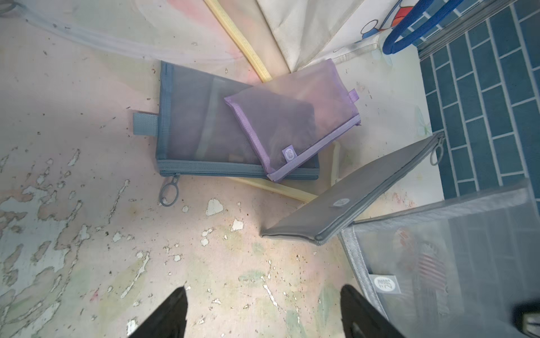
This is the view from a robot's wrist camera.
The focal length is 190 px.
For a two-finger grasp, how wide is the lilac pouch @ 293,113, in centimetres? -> Just about 12.4 centimetres.
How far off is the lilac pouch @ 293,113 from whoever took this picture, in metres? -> Close to 0.279 metres.
